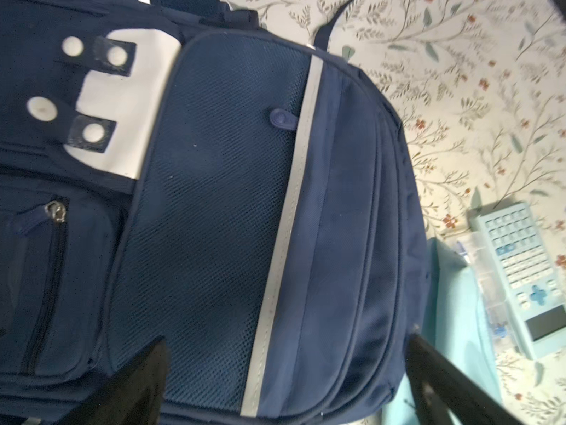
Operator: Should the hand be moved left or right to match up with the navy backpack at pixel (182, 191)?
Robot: left
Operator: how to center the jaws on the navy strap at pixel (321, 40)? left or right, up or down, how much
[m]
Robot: 0.050 meters right, 0.134 meters up
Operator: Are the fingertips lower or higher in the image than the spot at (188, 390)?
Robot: higher
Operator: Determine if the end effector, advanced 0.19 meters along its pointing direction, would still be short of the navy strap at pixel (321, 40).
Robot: yes
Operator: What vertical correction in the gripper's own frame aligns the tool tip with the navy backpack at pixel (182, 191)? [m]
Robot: 0.031 meters up
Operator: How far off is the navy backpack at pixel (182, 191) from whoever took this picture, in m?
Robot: 0.150 meters
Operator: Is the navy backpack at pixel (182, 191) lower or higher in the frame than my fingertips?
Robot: higher
